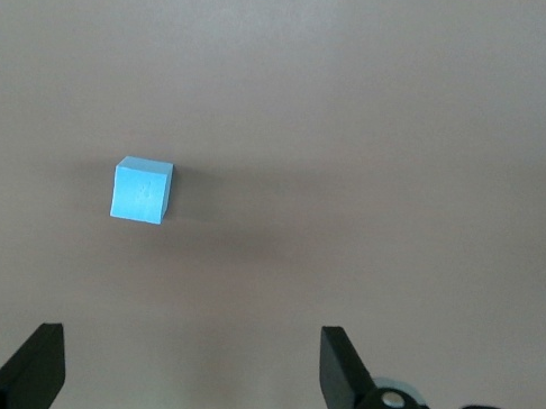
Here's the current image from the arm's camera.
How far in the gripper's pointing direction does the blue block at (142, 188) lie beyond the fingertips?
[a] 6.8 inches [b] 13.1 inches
b

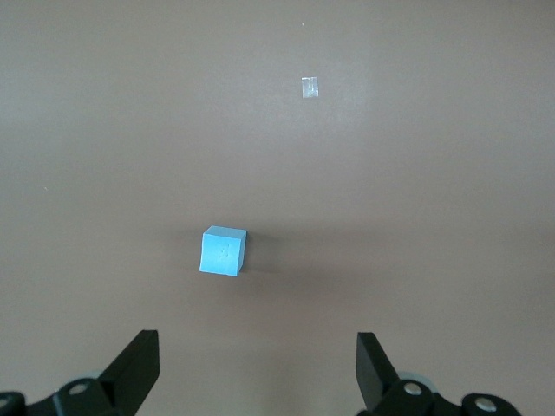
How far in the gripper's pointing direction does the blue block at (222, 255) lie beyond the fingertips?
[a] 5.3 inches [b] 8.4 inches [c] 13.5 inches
c

